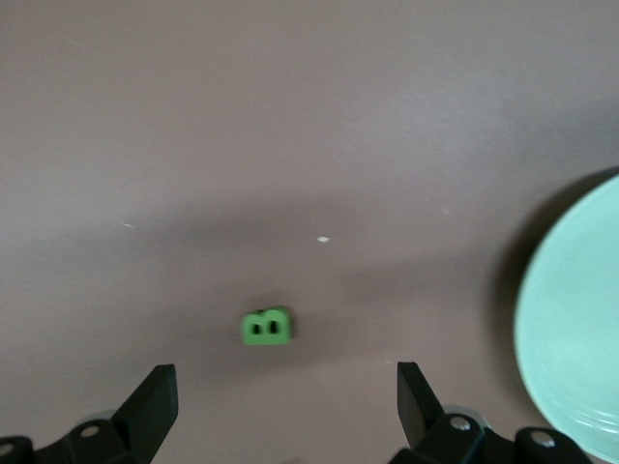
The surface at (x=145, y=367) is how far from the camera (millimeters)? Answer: Around 271 mm
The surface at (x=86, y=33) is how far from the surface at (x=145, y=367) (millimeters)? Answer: Around 231 mm
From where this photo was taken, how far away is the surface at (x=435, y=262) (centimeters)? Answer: Around 24.8 cm
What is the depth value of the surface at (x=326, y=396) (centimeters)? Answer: Around 26.6 cm
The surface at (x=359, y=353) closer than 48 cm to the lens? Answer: Yes
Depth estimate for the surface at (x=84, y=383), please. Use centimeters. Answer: Around 27.5 cm
